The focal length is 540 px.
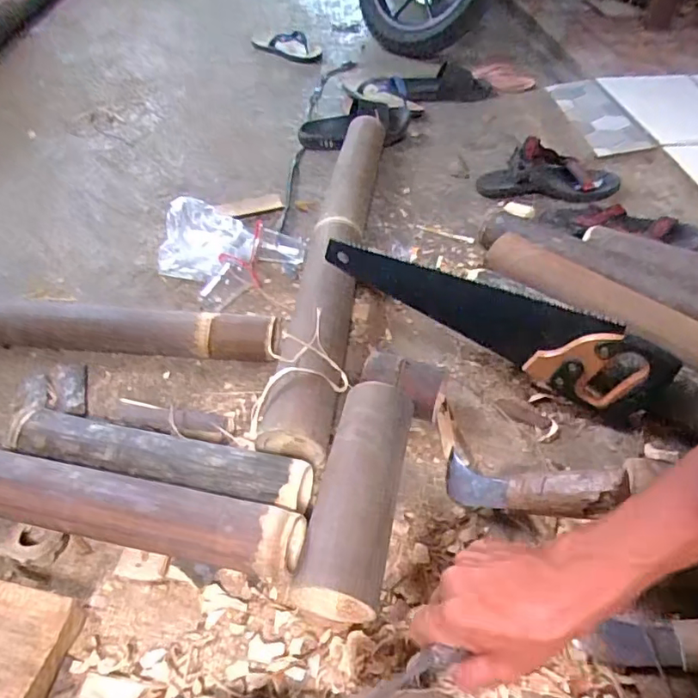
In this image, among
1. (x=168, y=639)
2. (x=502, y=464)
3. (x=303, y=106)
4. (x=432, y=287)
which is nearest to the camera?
(x=168, y=639)

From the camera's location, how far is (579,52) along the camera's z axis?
160.9 centimetres

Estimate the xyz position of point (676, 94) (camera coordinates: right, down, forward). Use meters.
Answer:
(0.741, -0.574, 1.225)

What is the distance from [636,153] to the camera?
1100mm

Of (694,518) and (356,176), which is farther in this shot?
(356,176)

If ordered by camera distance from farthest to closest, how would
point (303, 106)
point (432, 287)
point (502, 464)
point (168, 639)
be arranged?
point (303, 106) → point (432, 287) → point (502, 464) → point (168, 639)

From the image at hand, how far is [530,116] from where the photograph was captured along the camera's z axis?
1.34 meters

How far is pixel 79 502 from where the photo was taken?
1.695ft

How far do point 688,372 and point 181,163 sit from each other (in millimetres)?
1025

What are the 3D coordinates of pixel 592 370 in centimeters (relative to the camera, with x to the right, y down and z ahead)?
(29.9, 2.7, 66.4)

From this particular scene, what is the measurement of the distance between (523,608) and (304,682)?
0.23 m

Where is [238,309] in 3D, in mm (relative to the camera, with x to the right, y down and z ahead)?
(-173, -61, 846)

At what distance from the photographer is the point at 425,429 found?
66.7cm

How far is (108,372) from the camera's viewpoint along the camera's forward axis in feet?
2.48

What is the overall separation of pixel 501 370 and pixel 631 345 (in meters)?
0.18

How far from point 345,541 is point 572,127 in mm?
1126

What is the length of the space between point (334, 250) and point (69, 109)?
1.00m

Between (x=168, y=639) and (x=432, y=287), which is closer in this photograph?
(x=168, y=639)

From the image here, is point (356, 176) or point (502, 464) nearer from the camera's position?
point (502, 464)

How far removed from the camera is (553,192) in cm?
104.5

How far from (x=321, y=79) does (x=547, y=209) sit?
81.9 cm

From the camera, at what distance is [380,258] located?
74.3 cm

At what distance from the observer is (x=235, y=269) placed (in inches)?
34.06
